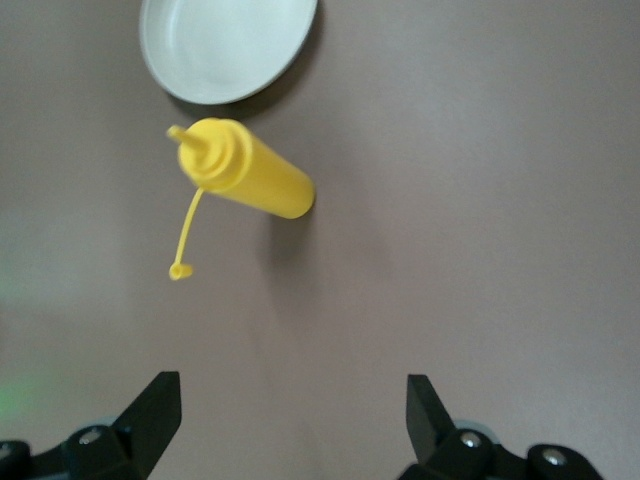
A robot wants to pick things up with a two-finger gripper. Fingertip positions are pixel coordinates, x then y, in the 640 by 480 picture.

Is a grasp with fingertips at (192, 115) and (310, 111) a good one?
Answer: No

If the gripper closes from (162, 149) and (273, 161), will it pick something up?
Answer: Yes

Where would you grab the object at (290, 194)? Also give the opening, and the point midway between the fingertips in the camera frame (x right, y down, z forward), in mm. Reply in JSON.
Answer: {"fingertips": [[166, 160], [265, 133]], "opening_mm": 72, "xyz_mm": [-68, -59, 243]}

